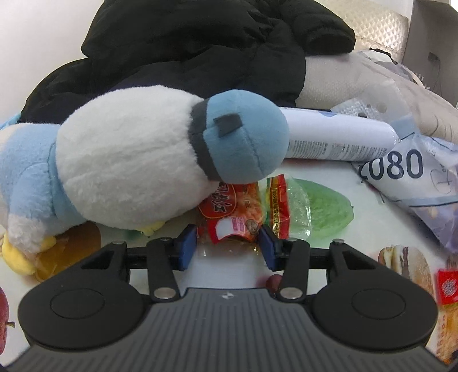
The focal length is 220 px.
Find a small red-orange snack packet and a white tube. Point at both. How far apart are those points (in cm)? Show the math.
Small red-orange snack packet: pixel (232, 211), depth ≈ 14.9 cm
White tube: pixel (318, 134), depth ≈ 21.1 cm
Gap in the image plane ≈ 11.6 cm
Depth gap = 21.1 − 14.9 = 6.2 cm
Distance = √(gap in the image plane² + depth gap²) = √(11.6² + 6.2²) = 13.2 cm
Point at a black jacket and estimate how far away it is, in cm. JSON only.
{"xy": [204, 48], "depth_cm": 28.1}
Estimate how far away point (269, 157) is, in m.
0.126
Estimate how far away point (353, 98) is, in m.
0.298
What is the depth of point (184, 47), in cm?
27.8
